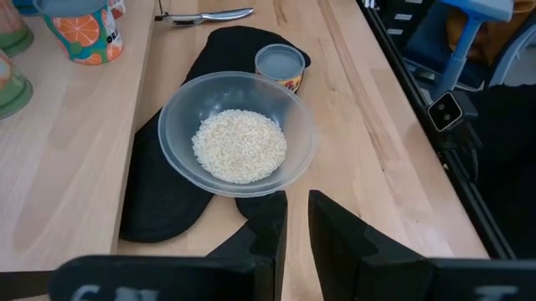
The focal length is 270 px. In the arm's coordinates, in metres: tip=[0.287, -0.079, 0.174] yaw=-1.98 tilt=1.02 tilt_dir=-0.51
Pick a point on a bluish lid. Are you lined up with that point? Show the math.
Bluish lid: at (280, 61)
Spot straight below the gripper: (252, 284)
Gap right in the image: about 0.020 m
Gap up in the image: about 0.264 m
Image right, in the arm's axes = (cos(yaw), sin(yaw)) = (cos(-1.98), sin(-1.98)) = (-0.398, -0.917)
Image up, in the arm's axes = (-sin(yaw), cos(yaw)) = (0.917, -0.398)
Move = gap right * image right + gap up * image up = 0.020 * (-0.398, -0.917) + 0.264 * (0.917, -0.398) = (0.234, -0.123) m
New position = tip + move = (0.287, -0.079) + (0.234, -0.123) = (0.521, -0.202) m
Length of the move = sqrt(0.234^2 + (-0.123)^2) = 0.264 m
Lined up (within 0.02 m)? 0.264 >= 0.02, so no
